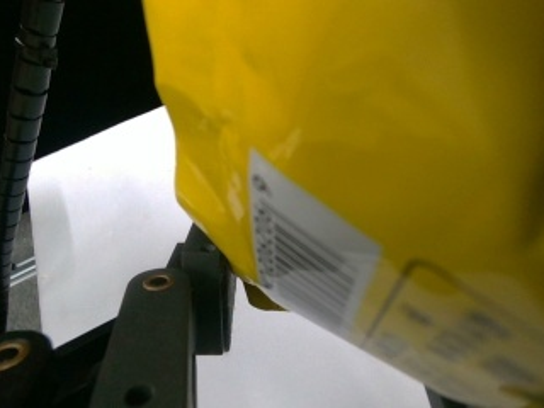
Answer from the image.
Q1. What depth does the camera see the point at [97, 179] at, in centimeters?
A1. 32.9 cm

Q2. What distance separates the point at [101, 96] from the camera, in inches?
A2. 33.4 in

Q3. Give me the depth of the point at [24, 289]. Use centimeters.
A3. 110.9 cm

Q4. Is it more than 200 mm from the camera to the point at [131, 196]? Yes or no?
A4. yes

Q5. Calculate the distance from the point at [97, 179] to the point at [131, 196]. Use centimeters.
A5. 4.8 cm

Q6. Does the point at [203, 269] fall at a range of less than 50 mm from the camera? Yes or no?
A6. no

